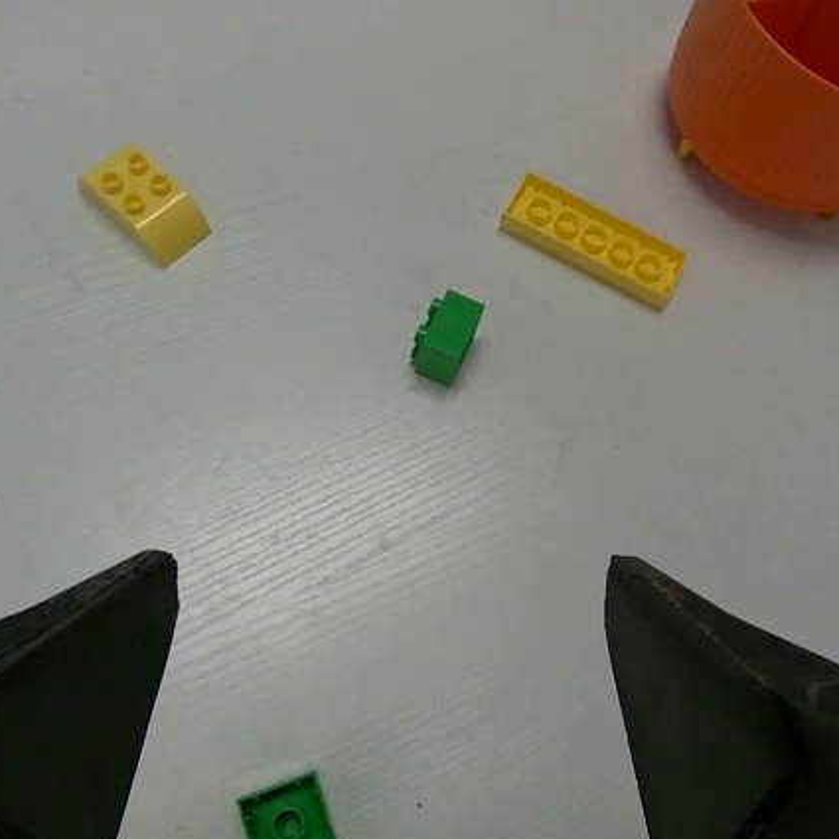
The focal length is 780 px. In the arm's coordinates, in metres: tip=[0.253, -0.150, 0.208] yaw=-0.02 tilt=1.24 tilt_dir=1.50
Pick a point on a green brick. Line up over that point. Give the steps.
Green brick: pixel (445, 336)
Going straight down, the gripper lands at: (343, 676)
Gap right in the picture ~ 0.039 m
Gap up in the picture ~ 0.147 m
Picture right, in the arm's axes = (cos(yaw), sin(yaw)) = (cos(-0.02), sin(-0.02)) = (1.000, -0.020)
Picture up, in the arm's axes = (-sin(yaw), cos(yaw)) = (0.020, 1.000)
Move = gap right * picture right + gap up * picture up = 0.039 * (1.000, -0.020) + 0.147 * (0.020, 1.000) = (0.042, 0.146) m
Goal = tip + move = (0.253, -0.150) + (0.042, 0.146) = (0.295, -0.004) m
Distance to move = sqrt(0.042**2 + 0.146**2) = 0.152 m
Lined up already (within 0.02 m)? 0.152 >= 0.02, so no
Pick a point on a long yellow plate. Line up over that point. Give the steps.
Long yellow plate: pixel (591, 237)
Going straight down, the gripper lands at: (343, 676)
Gap right in the picture ~ 0.122 m
Gap up in the picture ~ 0.225 m
Picture right, in the arm's axes = (cos(yaw), sin(yaw)) = (cos(-0.02), sin(-0.02)) = (1.000, -0.020)
Picture up, in the arm's axes = (-sin(yaw), cos(yaw)) = (0.020, 1.000)
Move = gap right * picture right + gap up * picture up = 0.122 * (1.000, -0.020) + 0.225 * (0.020, 1.000) = (0.127, 0.223) m
Goal = tip + move = (0.253, -0.150) + (0.127, 0.223) = (0.380, 0.073) m
Distance to move = sqrt(0.127**2 + 0.223**2) = 0.257 m
Lined up already (within 0.02 m)? 0.257 >= 0.02, so no
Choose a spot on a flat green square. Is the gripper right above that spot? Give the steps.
Flat green square: pixel (289, 828)
Going straight down, the gripper lands at: (343, 676)
Gap right in the picture ~ -0.019 m
Gap up in the picture ~ -0.058 m
Picture right, in the arm's axes = (cos(yaw), sin(yaw)) = (cos(-0.02), sin(-0.02)) = (1.000, -0.020)
Picture up, in the arm's axes = (-sin(yaw), cos(yaw)) = (0.020, 1.000)
Move = gap right * picture right + gap up * picture up = -0.019 * (1.000, -0.020) + (-0.058) * (0.020, 1.000) = (-0.020, -0.058) m
Goal = tip + move = (0.253, -0.150) + (-0.020, -0.058) = (0.233, -0.208) m
Distance to move = sqrt((-0.020)**2 + (-0.058)**2) = 0.061 m
Lined up (within 0.02 m)? 0.061 >= 0.02, so no
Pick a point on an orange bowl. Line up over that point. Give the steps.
Orange bowl: pixel (808, 127)
Going straight down, the gripper lands at: (343, 676)
Gap right in the picture ~ 0.205 m
Gap up in the picture ~ 0.245 m
Picture right, in the arm's axes = (cos(yaw), sin(yaw)) = (cos(-0.02), sin(-0.02)) = (1.000, -0.020)
Picture up, in the arm's axes = (-sin(yaw), cos(yaw)) = (0.020, 1.000)
Move = gap right * picture right + gap up * picture up = 0.205 * (1.000, -0.020) + 0.245 * (0.020, 1.000) = (0.210, 0.241) m
Goal = tip + move = (0.253, -0.150) + (0.210, 0.241) = (0.463, 0.091) m
Distance to move = sqrt(0.210**2 + 0.241**2) = 0.320 m
Lined up already (within 0.02 m)? 0.320 >= 0.02, so no
